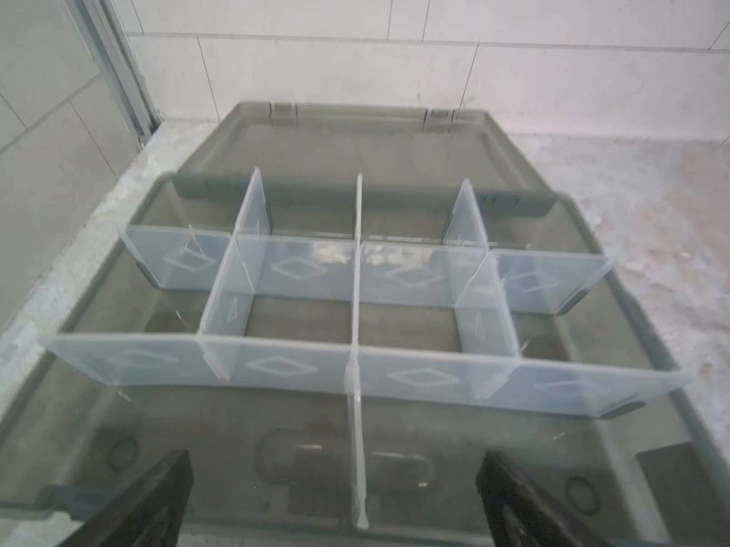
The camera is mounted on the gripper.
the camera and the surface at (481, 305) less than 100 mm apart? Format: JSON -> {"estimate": false}
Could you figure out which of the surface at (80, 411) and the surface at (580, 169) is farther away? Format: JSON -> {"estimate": "surface at (580, 169)"}
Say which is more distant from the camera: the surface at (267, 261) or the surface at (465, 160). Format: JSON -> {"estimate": "surface at (465, 160)"}
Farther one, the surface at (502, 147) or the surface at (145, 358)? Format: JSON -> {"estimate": "surface at (502, 147)"}
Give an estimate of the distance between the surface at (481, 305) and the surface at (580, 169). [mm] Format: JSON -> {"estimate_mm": 248}
